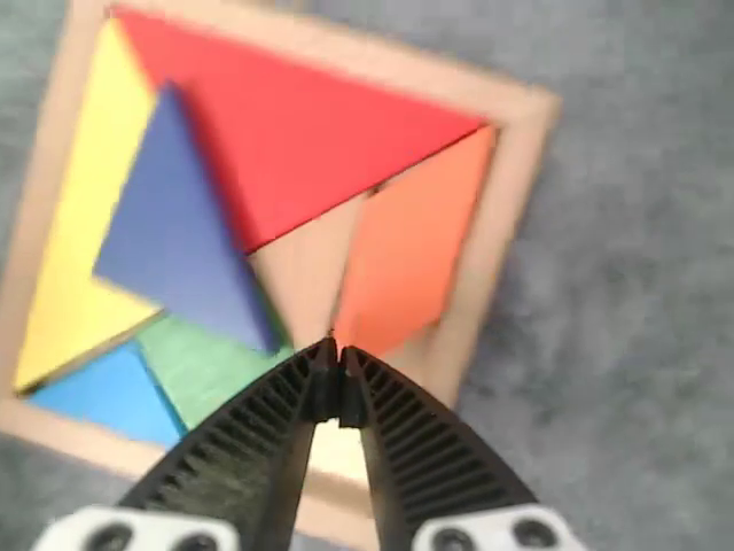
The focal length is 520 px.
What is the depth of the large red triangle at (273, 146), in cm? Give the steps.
True size: about 4.7 cm
Edge pixels: (242, 246), (299, 64)
Size in the image = sqrt((299 - 242)^2 + (246 - 64)^2) = 191 px
Distance from the camera = focal length * true size / size in the image = 520 * 4.7 / 191 = 12.8 cm
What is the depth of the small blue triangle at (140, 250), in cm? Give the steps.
True size: about 3.6 cm
Edge pixels: (95, 270), (221, 217)
Size in the image = sqrt((221 - 95)^2 + (270 - 217)^2) = 137 px
Distance from the camera = focal length * true size / size in the image = 520 * 3.6 / 137 = 13.7 cm
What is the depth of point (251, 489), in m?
0.084
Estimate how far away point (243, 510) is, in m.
0.080
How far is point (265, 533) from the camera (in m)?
0.080
